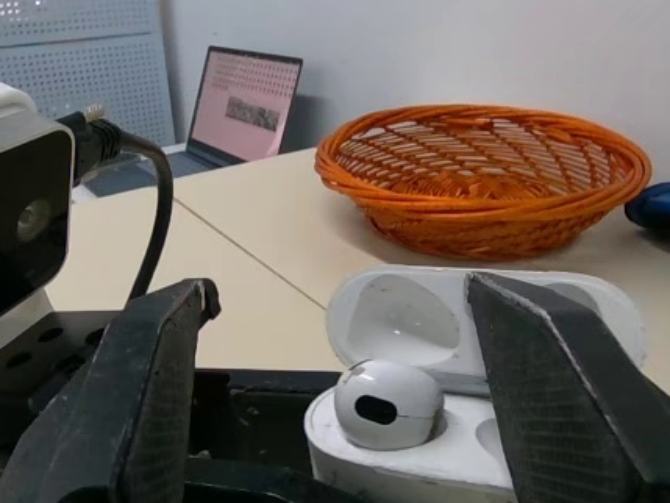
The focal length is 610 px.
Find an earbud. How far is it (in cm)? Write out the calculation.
Location: (389, 405)
Opposite edges: (335, 404), (442, 404)
Apparent span = 442 − 335 = 107 px
Real span ≈ 1.8 cm
Depth = focal length × real span ÷ apparent span = 610 × 1.8 ÷ 107 = 10.3 cm
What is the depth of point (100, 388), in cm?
6.8
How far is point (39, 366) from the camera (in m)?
0.144
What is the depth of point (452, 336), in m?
0.109
